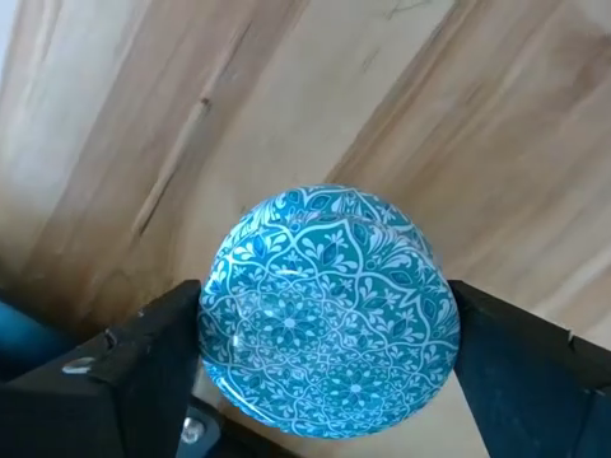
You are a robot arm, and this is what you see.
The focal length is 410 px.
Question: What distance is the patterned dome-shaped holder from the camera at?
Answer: 9.2 centimeters

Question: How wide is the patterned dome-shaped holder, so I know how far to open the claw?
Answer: 5.8 centimeters

